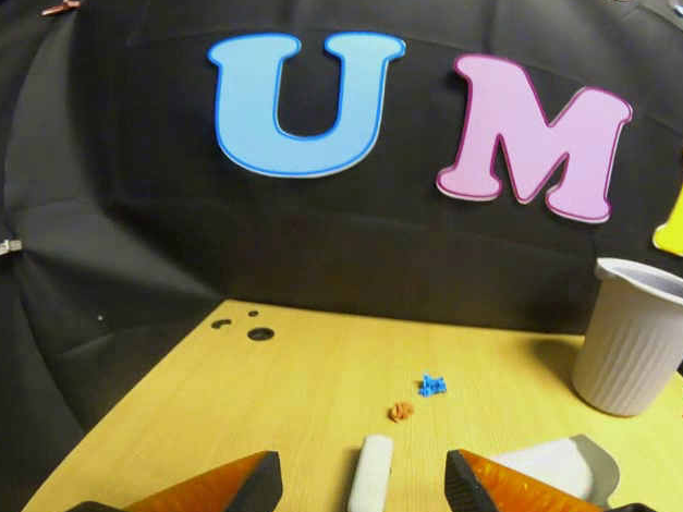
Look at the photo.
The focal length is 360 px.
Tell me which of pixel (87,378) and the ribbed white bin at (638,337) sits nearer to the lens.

the ribbed white bin at (638,337)

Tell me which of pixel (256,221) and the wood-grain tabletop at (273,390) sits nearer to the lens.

the wood-grain tabletop at (273,390)

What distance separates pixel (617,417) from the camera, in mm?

about 393 millimeters

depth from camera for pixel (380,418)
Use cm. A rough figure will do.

about 44 centimeters

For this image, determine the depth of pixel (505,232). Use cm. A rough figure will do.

about 59 centimeters

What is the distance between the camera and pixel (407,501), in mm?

about 289 millimeters

